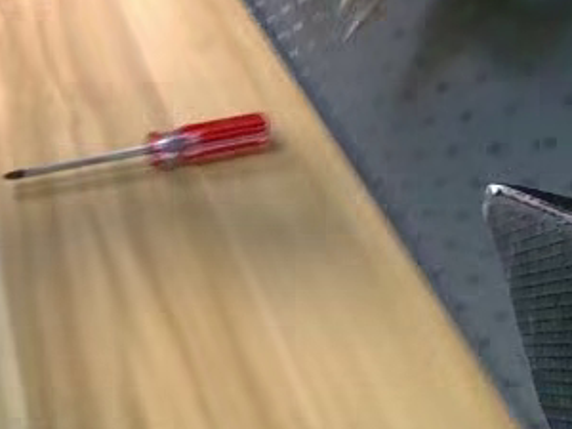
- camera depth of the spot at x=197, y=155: 49.5 centimetres
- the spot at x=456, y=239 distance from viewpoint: 43.0 centimetres
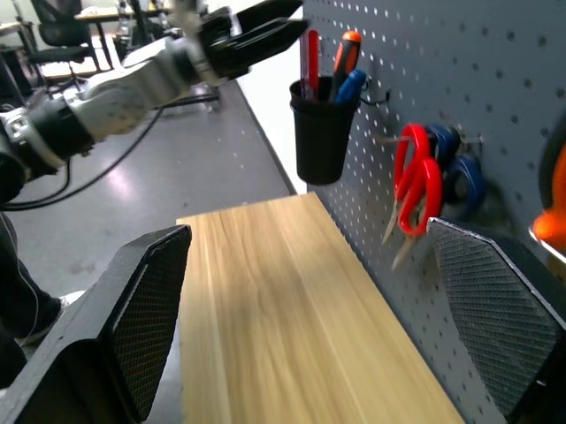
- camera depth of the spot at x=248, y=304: 50.3 centimetres
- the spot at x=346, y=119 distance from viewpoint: 37.5 centimetres
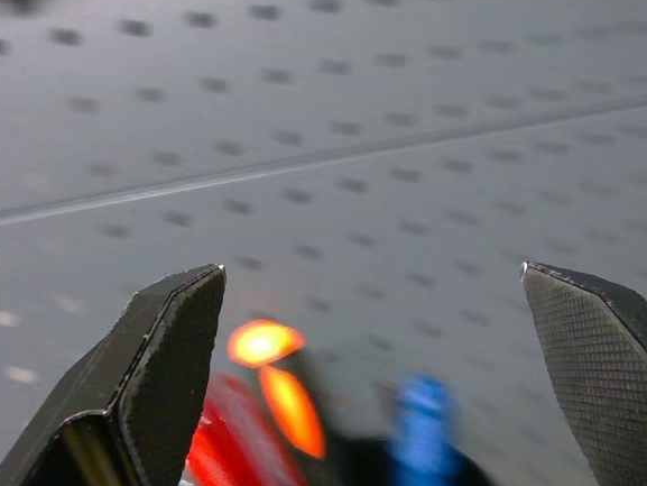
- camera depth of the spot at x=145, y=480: 6.5 centimetres
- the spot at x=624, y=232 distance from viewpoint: 25.0 centimetres
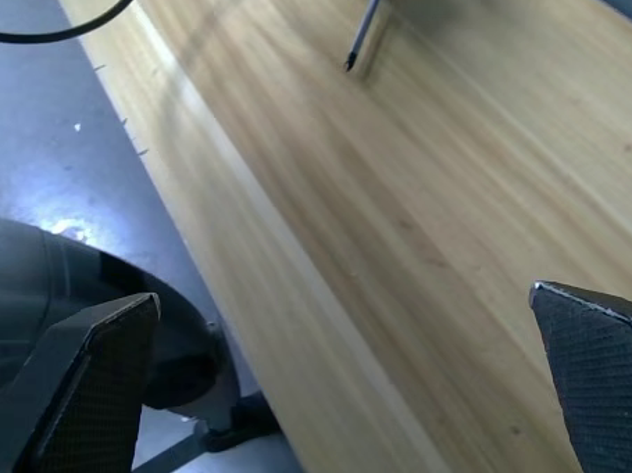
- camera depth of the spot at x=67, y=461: 6.2 centimetres
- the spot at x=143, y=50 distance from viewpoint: 39.7 centimetres
